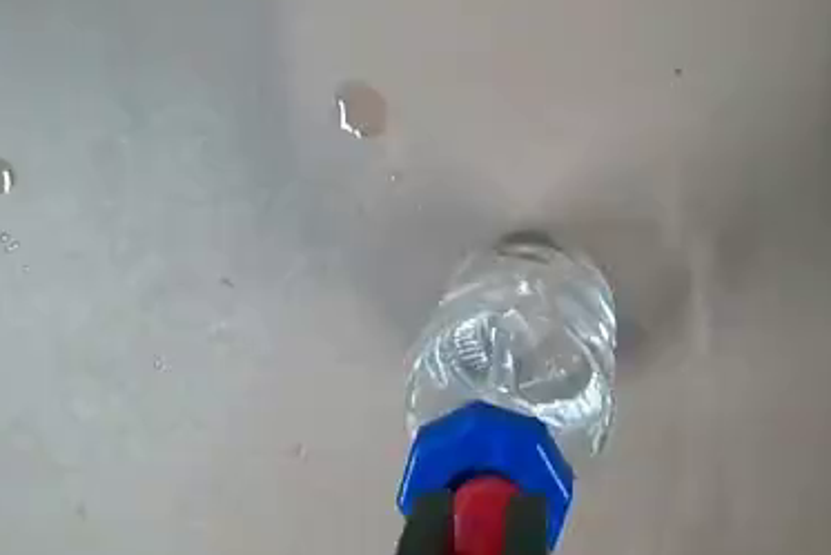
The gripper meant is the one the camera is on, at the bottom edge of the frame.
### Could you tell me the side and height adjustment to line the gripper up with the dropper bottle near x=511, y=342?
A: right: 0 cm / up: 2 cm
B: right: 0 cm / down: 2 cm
A: right: 0 cm / up: 2 cm

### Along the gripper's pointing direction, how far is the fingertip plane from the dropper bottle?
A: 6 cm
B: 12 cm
A: 6 cm

